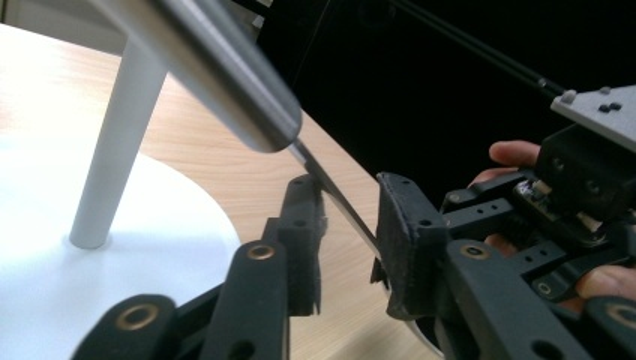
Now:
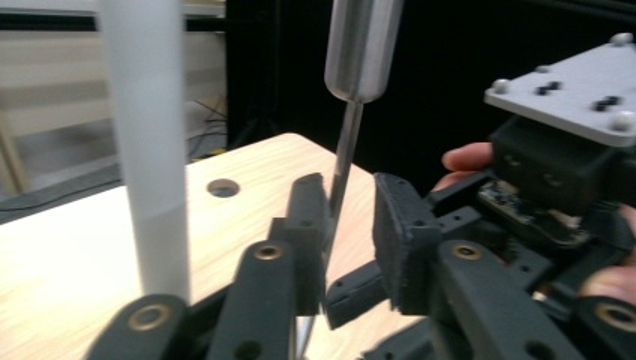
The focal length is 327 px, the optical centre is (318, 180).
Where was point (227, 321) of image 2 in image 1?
on the gripper
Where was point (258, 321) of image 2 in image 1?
on the gripper
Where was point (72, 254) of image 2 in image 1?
[44, 71]
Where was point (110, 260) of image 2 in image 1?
[81, 93]
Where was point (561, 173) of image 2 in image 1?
moved
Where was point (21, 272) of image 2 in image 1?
out of view
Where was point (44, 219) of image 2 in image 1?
[28, 36]
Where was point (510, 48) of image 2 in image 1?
[513, 123]
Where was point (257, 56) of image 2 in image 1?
[284, 56]
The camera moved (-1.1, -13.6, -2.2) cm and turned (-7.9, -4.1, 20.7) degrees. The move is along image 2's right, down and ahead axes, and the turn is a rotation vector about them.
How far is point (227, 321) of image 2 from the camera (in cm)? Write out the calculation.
Same point in image 1: it moves with the camera, so can't triangulate
Depth by eye ≈ 5.4 cm
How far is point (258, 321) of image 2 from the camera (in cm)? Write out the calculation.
Same point in image 1: it moves with the camera, so can't triangulate
Depth by eye ≈ 5.4 cm
